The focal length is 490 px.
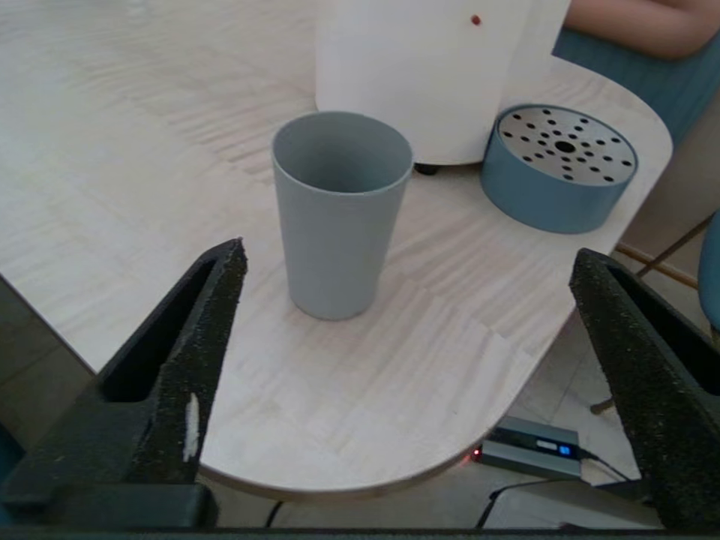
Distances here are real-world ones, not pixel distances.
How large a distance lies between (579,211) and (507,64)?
0.430 feet

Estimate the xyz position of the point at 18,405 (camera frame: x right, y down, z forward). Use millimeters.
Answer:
(-711, 282, 1012)

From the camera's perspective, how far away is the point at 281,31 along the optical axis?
655 mm

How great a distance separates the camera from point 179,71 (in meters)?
0.553

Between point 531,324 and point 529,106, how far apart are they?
224 millimetres

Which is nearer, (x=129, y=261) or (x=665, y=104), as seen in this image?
(x=129, y=261)

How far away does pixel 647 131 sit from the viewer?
0.557 m

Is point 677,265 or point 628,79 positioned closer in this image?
point 628,79

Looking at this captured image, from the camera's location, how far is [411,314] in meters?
0.340

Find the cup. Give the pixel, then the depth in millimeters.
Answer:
[339,213], 257 millimeters

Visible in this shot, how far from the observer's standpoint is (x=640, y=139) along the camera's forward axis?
54.5 cm

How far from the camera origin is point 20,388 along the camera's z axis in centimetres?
103.8

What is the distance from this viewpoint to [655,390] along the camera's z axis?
0.096m

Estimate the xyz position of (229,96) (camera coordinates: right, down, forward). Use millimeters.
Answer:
(-138, -185, 523)

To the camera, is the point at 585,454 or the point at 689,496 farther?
the point at 585,454

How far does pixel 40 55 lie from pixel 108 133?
0.197 m

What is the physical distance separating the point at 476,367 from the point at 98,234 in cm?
29.0

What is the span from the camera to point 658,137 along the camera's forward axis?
55.1 cm
